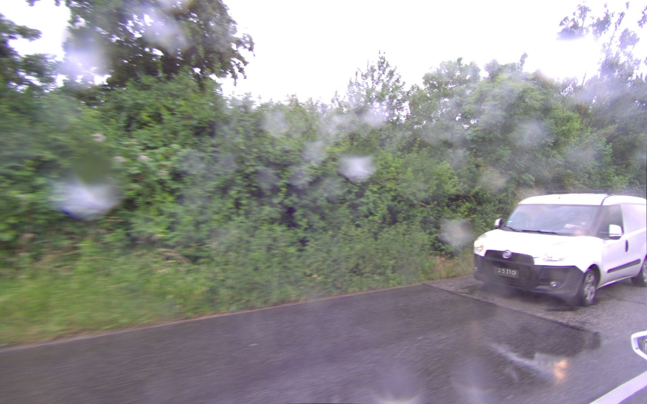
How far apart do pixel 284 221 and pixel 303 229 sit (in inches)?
18.2

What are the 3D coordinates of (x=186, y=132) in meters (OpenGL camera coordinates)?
(-2.70, 1.33, -6.40)

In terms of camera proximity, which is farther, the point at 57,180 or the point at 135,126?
the point at 135,126

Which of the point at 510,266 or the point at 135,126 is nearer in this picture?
the point at 510,266

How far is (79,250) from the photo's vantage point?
4924 mm

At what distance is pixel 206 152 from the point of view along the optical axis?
6127 mm

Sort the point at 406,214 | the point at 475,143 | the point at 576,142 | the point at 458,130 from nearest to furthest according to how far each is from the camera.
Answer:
the point at 406,214 → the point at 475,143 → the point at 458,130 → the point at 576,142

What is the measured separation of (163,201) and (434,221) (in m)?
5.97

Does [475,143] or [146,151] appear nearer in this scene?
[146,151]

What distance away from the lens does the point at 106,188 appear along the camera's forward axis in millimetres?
5076

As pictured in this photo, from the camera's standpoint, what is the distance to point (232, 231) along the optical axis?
4.96m

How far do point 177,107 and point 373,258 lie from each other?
4816mm

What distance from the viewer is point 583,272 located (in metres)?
5.10

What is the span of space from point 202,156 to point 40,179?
232 cm

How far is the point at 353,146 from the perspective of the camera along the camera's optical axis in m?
7.83

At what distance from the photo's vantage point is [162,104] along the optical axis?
6.09m

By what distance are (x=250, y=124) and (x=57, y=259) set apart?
3556 millimetres

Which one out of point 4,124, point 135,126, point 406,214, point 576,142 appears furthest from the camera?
point 576,142

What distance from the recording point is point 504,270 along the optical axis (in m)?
5.39

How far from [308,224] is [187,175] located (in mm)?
2242

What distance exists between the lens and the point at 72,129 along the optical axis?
536cm

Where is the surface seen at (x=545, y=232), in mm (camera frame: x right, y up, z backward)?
(3619, -439, -5464)

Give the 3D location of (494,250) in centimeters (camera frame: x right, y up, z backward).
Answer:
(283, -74, -559)
